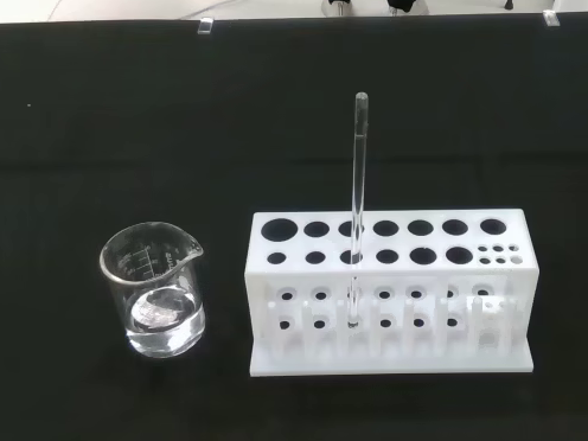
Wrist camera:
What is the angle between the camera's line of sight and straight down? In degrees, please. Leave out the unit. 47
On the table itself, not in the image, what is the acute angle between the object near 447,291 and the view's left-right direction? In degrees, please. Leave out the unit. 3
